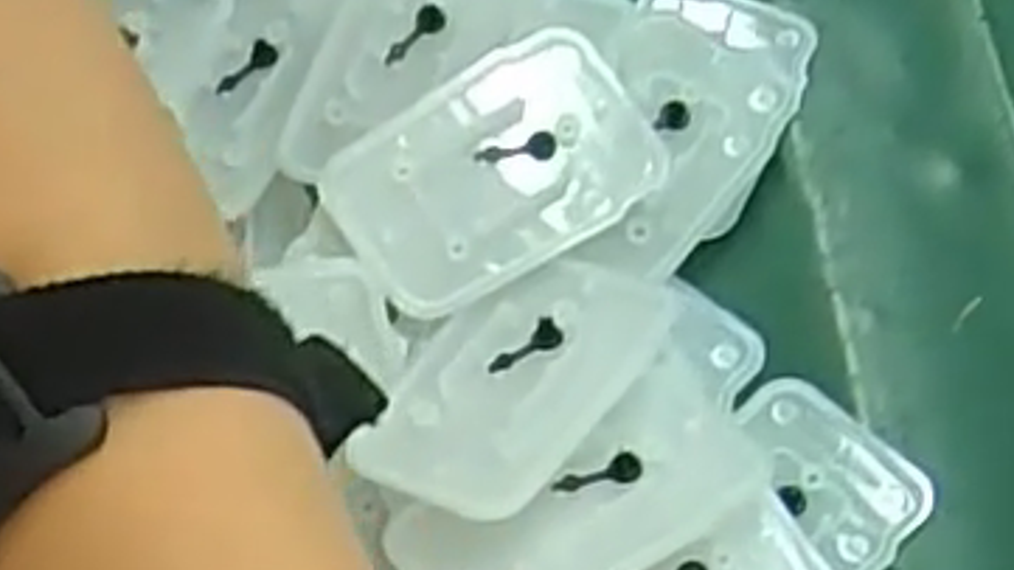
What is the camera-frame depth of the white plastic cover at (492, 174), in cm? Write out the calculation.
Edge pixels: (363, 267), (626, 90)
Actual size across the line of sight ≈ 6.7 cm
Apparent size = √((626 − 363)² + (267 − 90)²) = 317 px
Focal length ≈ 1640 px
Distance = focal length × actual size ÷ apparent size = 1640 × 6.7 ÷ 317 = 34.7 cm
